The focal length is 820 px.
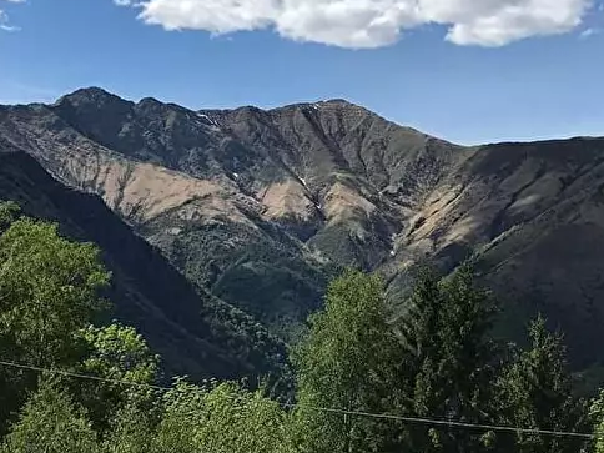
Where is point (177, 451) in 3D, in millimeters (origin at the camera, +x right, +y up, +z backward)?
(-4551, -8172, -30728)

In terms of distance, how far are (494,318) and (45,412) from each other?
2101cm

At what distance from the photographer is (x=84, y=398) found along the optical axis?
41790 millimetres

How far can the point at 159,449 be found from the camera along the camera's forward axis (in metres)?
30.6

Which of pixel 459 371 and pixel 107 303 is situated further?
pixel 107 303

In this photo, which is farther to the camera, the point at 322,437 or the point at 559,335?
the point at 322,437

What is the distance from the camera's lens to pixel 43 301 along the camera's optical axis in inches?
1622

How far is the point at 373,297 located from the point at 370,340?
8.58 feet

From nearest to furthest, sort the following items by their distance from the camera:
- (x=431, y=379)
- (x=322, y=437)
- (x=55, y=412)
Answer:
(x=55, y=412), (x=431, y=379), (x=322, y=437)

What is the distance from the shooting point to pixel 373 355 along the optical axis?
5014 centimetres

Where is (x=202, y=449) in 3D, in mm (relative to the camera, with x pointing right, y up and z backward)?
(-3849, -8596, -32519)

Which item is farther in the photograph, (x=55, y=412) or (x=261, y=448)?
(x=261, y=448)

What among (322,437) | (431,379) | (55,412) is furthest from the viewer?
(322,437)

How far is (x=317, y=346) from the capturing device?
5337cm

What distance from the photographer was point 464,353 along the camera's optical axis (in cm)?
3816

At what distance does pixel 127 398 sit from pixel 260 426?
730 cm

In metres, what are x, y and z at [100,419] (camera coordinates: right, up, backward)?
(-10.06, -9.59, -41.67)

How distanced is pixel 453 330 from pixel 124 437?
15.4 meters

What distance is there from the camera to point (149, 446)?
3106 centimetres

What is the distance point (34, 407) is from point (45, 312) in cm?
1035

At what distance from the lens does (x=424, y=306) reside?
39.0m

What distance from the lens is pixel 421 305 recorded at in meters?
39.0

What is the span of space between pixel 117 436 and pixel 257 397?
22767 mm
